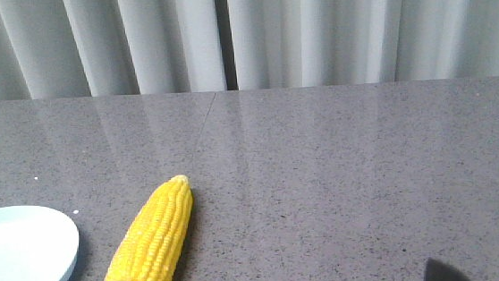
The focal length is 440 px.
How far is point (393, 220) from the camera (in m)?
0.44
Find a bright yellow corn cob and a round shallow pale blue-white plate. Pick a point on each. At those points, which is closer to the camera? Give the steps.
Bright yellow corn cob: pixel (146, 258), depth ≈ 35.7 cm
Round shallow pale blue-white plate: pixel (34, 238), depth ≈ 44.7 cm
Depths: 35.7 < 44.7
Closer to the camera: bright yellow corn cob
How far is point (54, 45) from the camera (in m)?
0.76
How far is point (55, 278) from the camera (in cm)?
37.6
